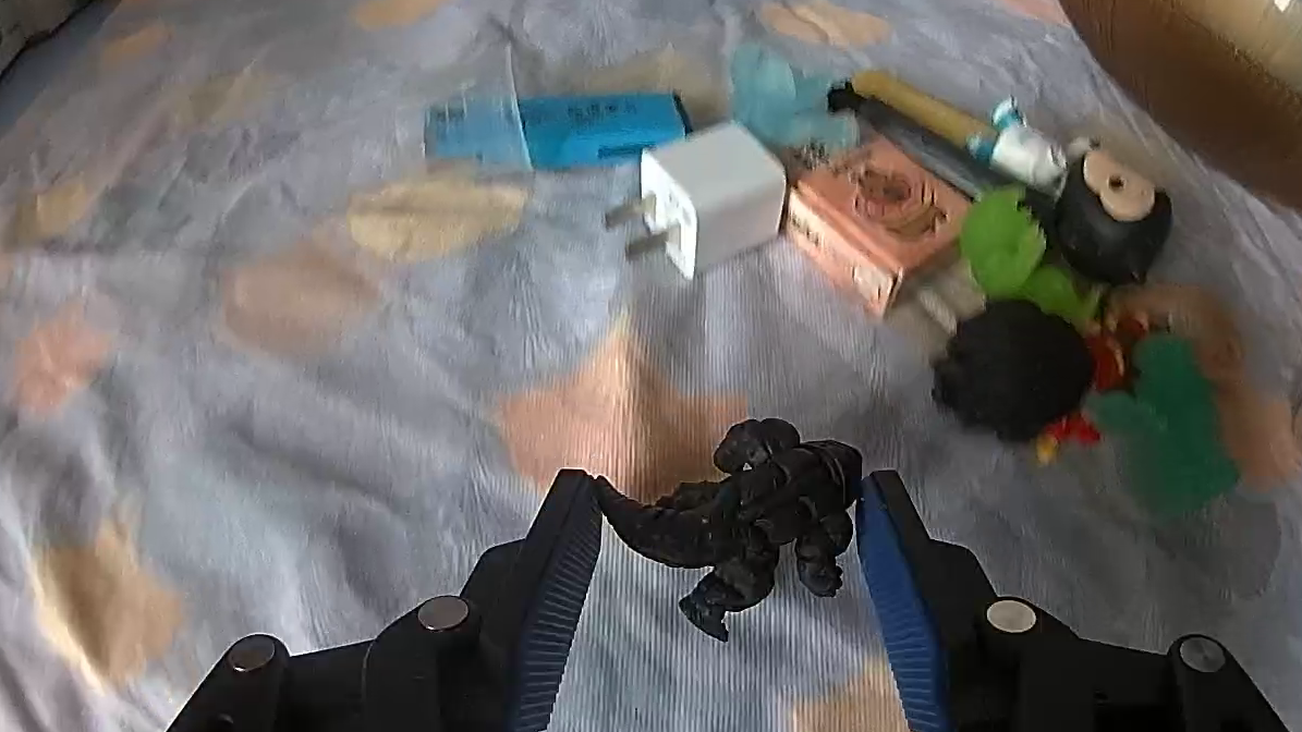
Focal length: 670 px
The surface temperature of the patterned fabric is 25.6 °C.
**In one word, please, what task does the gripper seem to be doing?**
Grasping

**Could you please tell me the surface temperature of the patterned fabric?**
It is 25.6 °C.

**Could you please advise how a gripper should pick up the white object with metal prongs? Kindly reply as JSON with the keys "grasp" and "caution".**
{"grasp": "Close the jaws on opposite sides of the white plastic body", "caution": "Avoid squeezing or bending the metal prongs"}

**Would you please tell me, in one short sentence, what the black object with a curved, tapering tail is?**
It looks like a small toy figure of a dinosaur or similar monster.

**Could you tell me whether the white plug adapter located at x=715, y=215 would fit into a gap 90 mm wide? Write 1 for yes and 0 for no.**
1

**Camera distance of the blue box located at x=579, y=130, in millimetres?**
183 mm

